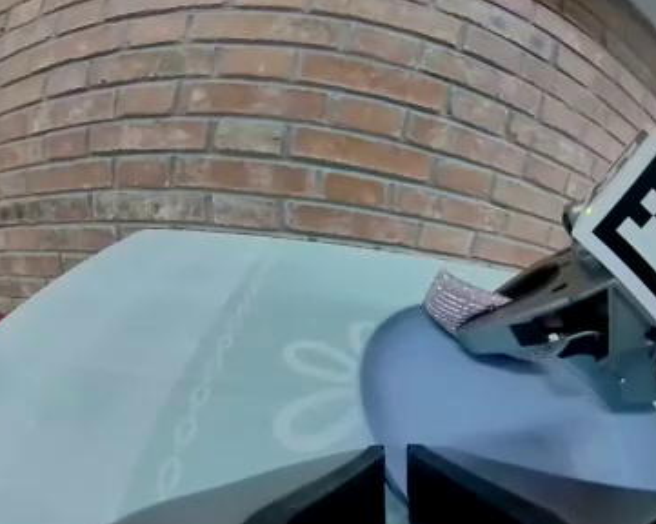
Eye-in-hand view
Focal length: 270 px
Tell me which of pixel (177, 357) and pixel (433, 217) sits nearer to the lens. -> Pixel (177, 357).
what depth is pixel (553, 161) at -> 420 millimetres.
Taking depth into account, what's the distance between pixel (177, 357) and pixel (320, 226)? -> 330 millimetres.
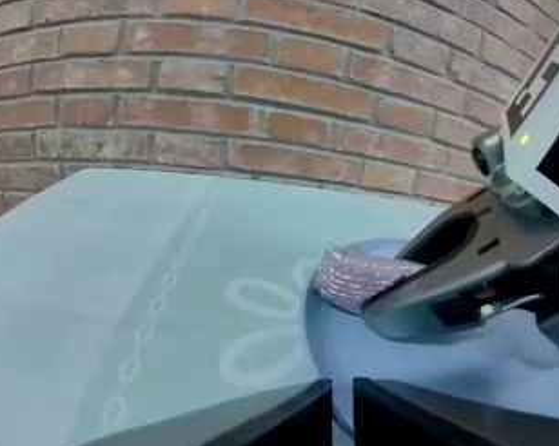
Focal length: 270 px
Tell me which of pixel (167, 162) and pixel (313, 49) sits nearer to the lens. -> Pixel (313, 49).
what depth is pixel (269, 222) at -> 324 millimetres.
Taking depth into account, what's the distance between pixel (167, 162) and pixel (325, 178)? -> 271 millimetres.
